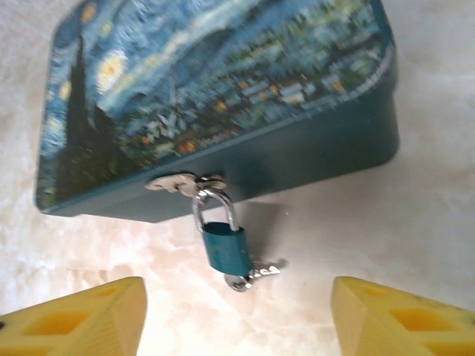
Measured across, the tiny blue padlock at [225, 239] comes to 20 millimetres.
